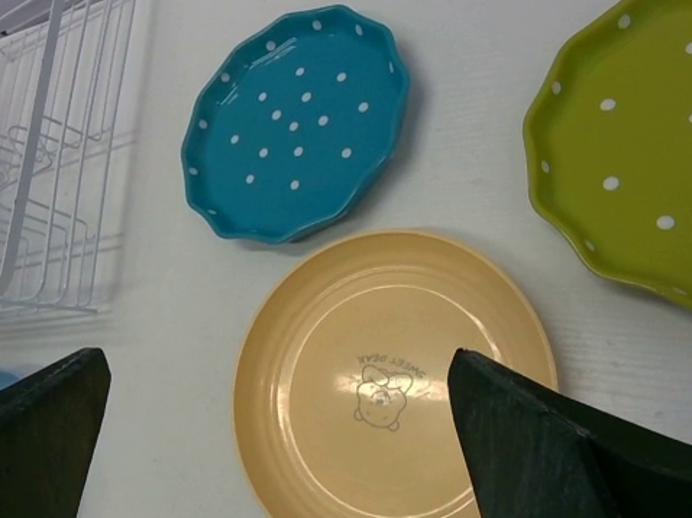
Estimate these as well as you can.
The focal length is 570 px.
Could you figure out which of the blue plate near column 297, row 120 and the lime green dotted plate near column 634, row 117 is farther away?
the blue plate
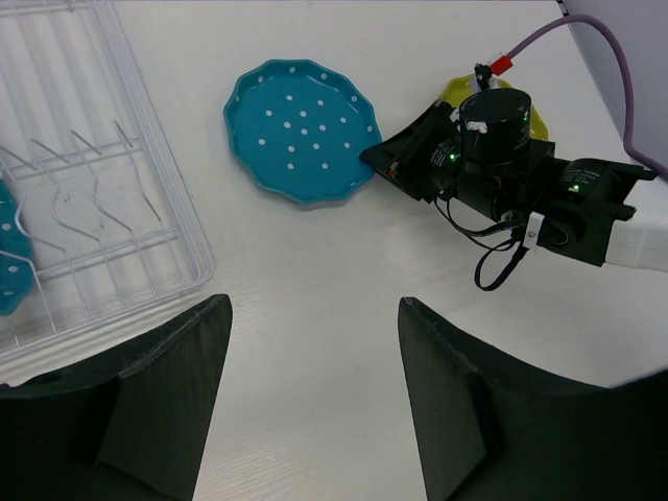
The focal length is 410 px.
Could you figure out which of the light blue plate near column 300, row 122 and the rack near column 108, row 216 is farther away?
the light blue plate
